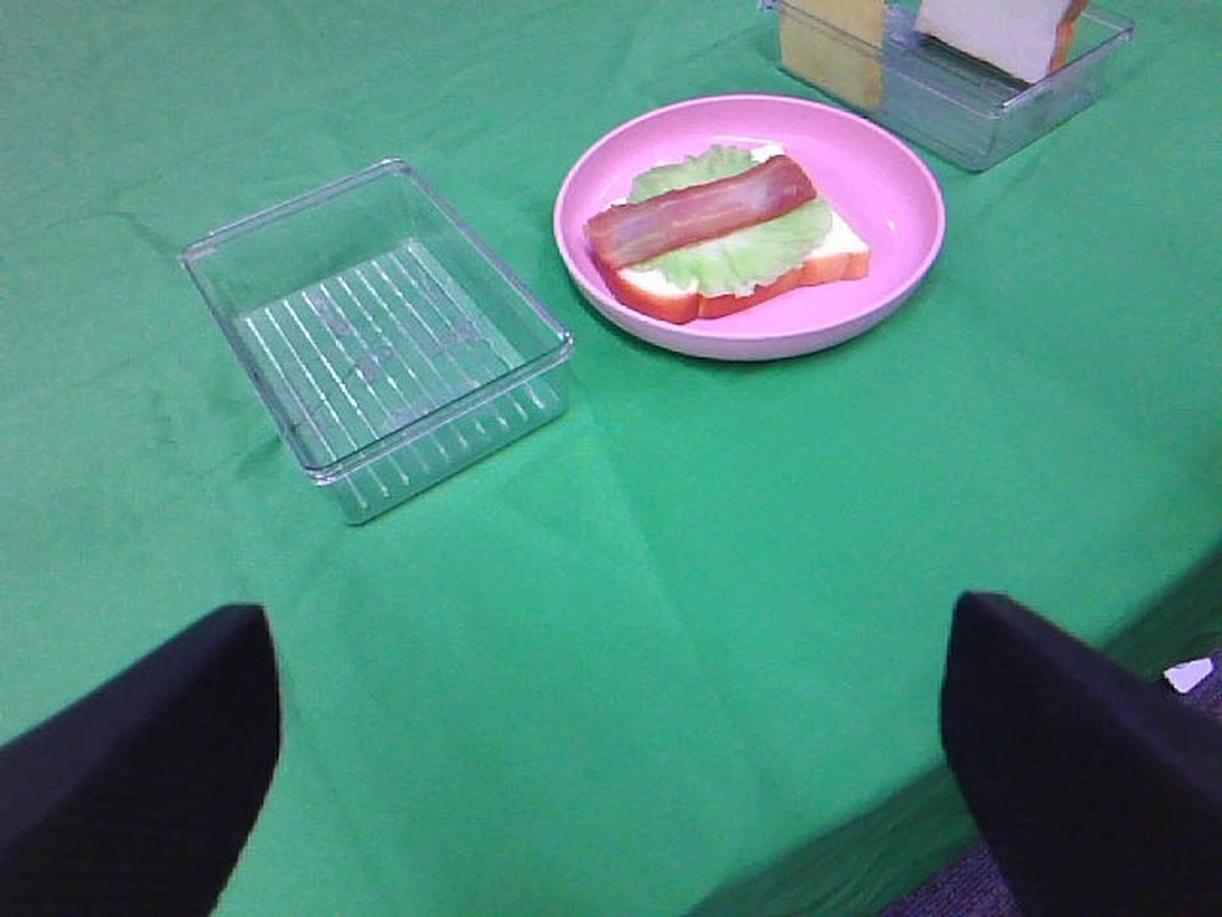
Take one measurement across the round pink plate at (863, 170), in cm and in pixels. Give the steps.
Physical span ≈ 20.8 cm
Opposite edges: (554, 227), (944, 227)
Span in pixels = 944 - 554 = 390 px
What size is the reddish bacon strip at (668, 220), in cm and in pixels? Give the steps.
Physical span ≈ 12.5 cm
Opposite edges: (592, 245), (804, 176)
Span in pixels = sqrt((804 - 592)^2 + (245 - 176)^2) = 223 px
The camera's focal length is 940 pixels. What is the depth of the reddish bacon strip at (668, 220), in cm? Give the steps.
Depth = focal length * physical span / span in pixels = 940 * 12.5 / 223 = 52.7 cm
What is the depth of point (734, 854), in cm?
33.6
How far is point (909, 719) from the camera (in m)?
0.362
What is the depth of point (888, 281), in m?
0.504
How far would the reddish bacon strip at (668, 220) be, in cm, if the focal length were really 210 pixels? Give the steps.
Depth = focal length * physical span / span in pixels = 210 * 12.5 / 223 = 11.8 cm
